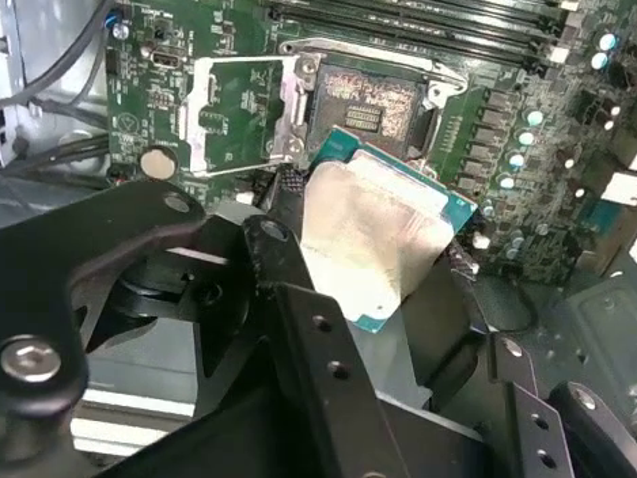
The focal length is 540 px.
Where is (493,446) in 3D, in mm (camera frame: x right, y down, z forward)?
(29, 34, 86)

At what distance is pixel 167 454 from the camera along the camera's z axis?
6.3 centimetres

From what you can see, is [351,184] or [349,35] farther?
[349,35]

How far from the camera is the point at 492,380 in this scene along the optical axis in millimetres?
103

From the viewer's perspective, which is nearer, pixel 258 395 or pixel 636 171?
pixel 258 395

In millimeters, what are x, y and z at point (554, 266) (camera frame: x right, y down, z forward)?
(159, 19, 357)

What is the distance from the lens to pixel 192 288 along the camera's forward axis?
4.14 inches

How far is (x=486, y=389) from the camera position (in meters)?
0.102

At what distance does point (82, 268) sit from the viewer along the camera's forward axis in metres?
0.077

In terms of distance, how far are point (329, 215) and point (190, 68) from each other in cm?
19.1

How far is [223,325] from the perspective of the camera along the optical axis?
0.107 m

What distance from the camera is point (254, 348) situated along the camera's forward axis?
0.092m

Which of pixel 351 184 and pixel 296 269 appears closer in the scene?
pixel 296 269

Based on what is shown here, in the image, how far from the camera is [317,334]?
83 millimetres

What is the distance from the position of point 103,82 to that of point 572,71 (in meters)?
0.261

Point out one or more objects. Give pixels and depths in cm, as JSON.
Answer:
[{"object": "cpu cover", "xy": [237, 112], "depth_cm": 30.9}]

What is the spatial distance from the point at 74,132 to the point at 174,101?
77mm
